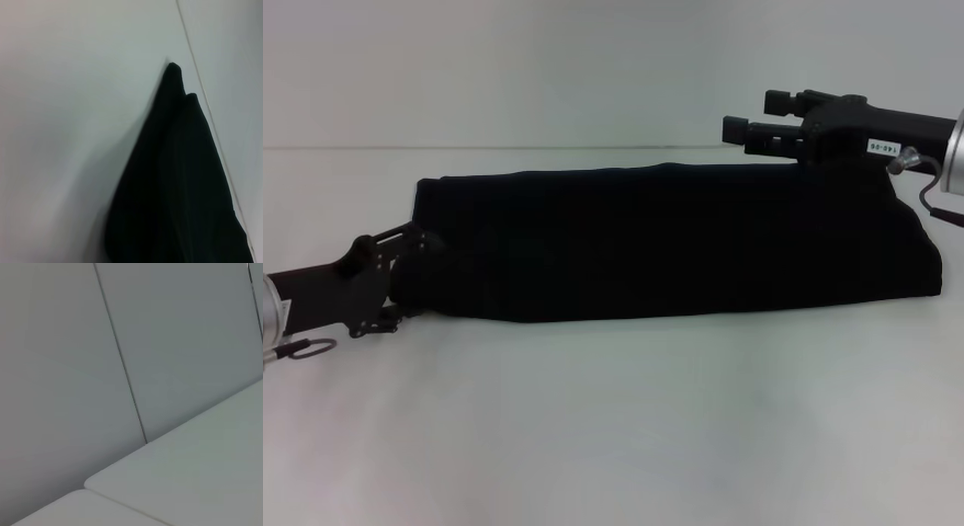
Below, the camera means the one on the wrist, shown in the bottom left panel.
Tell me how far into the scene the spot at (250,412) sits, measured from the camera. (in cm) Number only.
92.8

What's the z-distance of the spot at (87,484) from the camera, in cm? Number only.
83.1

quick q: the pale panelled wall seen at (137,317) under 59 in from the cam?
Yes.

